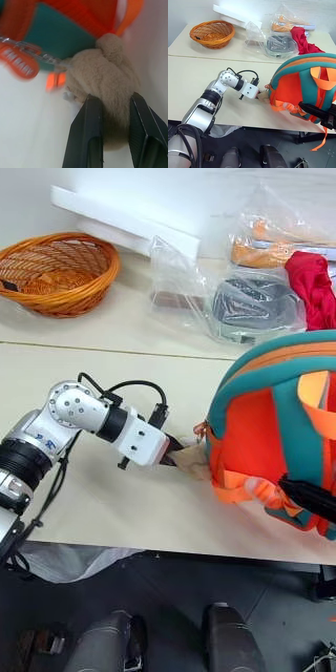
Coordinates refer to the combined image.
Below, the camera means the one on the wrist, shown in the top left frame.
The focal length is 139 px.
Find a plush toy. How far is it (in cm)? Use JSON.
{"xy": [105, 82], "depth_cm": 7.9}
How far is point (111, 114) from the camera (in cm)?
7.4
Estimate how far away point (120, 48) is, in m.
0.096
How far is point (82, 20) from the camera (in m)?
0.081
